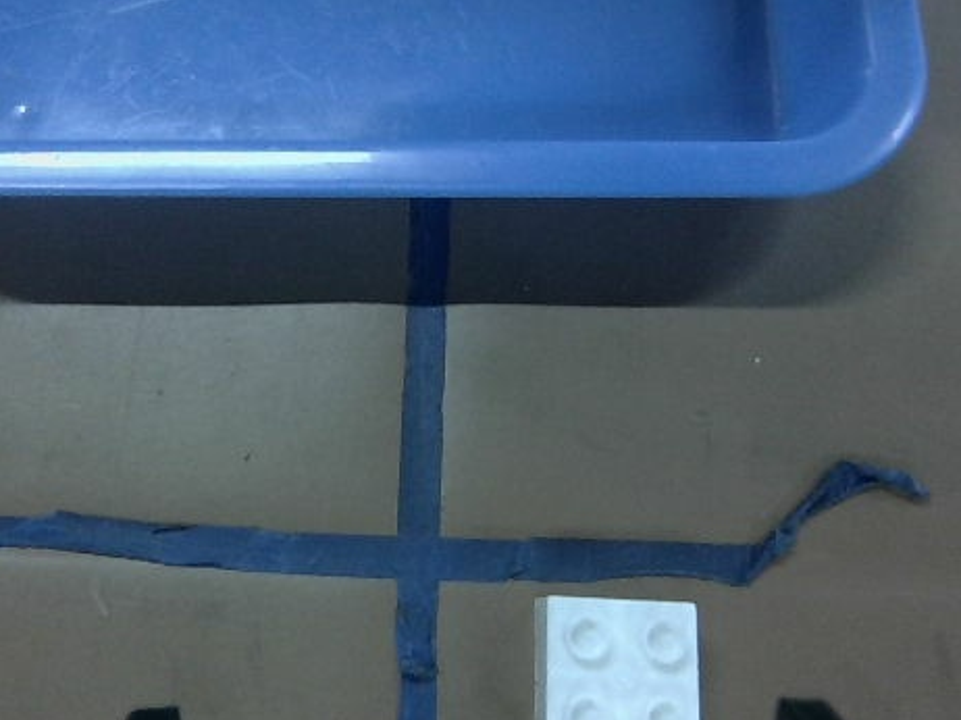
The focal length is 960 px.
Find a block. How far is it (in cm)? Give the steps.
Location: (616, 660)
Edges: (535, 679), (697, 679)
Apparent size = 697 - 535 = 162 px
Physical size ≈ 3.4 cm
Distance from the camera = focal length * physical size / apparent size = 960 * 3.4 / 162 = 20.1 cm
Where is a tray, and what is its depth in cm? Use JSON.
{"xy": [140, 36], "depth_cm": 26.8}
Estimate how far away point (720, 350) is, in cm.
24.1
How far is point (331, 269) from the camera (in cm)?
24.8
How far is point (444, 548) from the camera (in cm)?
22.9
